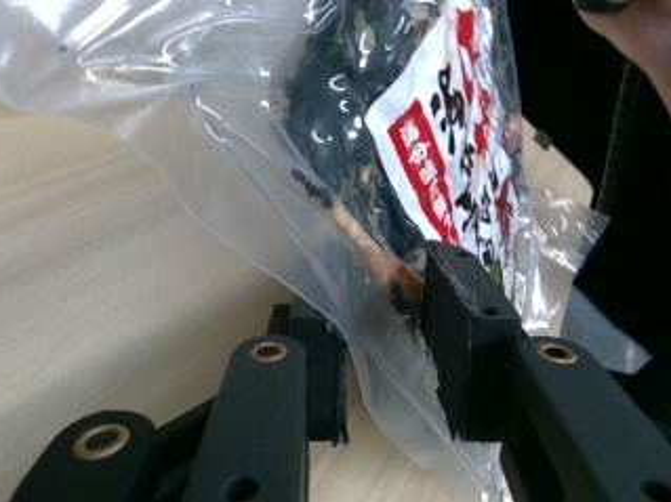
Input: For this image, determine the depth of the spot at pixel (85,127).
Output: about 0.191 meters
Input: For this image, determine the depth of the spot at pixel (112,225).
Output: about 0.171 meters
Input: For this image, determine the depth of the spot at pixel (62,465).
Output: about 0.053 meters
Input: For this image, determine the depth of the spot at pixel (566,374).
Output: about 0.066 meters
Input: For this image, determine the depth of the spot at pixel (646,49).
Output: about 0.281 meters
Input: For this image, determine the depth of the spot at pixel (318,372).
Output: about 0.084 meters
